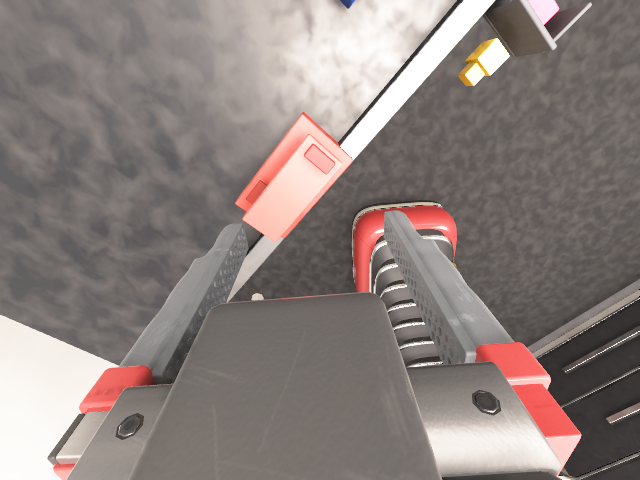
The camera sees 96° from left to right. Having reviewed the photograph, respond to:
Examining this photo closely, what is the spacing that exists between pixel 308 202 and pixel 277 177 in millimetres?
50

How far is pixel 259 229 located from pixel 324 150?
13.5cm

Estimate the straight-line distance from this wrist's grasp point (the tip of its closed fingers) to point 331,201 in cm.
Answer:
123.8

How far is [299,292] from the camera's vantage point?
1.649 m

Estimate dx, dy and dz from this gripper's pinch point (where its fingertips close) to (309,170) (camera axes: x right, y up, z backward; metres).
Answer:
(-0.010, 0.079, -0.182)

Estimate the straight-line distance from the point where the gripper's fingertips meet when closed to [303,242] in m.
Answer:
1.330

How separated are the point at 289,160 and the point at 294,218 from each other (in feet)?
0.249

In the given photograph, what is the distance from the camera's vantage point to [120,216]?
1.563 feet

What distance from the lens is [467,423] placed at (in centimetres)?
5.0

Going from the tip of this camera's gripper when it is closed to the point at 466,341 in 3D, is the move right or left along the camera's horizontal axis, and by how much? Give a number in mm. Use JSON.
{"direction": "right", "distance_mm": 43}

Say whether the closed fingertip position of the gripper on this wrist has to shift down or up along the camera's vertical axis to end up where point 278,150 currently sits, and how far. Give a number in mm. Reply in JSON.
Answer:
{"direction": "up", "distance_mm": 116}

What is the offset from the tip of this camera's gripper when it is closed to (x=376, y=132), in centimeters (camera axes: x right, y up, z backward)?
(8.1, 14.2, -22.5)

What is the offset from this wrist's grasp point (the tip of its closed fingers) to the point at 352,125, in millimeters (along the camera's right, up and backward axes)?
(50, 159, -244)

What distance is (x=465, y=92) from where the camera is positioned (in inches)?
46.44

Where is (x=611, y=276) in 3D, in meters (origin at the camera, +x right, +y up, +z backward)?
(1.669, -0.209, -1.638)

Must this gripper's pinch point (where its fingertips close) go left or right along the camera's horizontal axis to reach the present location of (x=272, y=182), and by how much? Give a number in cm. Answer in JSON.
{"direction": "left", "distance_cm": 5.6}

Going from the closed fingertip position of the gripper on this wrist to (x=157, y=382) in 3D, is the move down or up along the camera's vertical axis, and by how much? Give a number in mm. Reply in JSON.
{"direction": "down", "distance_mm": 45}

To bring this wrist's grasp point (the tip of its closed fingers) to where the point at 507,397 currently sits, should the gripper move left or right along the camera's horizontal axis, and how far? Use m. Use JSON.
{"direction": "right", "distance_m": 0.038}

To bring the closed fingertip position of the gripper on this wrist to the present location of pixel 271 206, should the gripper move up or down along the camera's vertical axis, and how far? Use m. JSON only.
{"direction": "up", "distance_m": 0.038}

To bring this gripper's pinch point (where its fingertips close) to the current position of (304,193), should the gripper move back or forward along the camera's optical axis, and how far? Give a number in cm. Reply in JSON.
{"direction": "forward", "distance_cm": 19.5}
